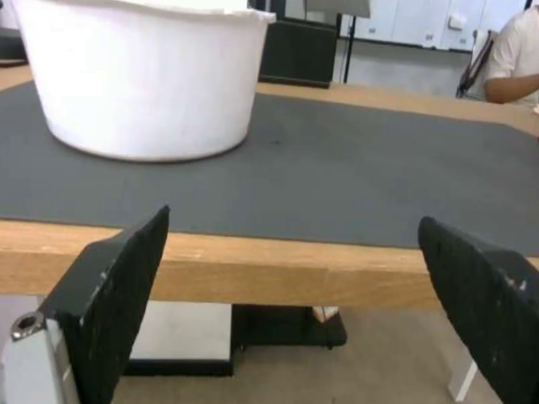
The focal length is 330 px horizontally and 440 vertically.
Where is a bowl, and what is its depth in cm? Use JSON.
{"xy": [141, 78], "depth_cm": 23.9}
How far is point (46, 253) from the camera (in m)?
0.187
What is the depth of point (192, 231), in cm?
21.3
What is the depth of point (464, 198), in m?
0.304
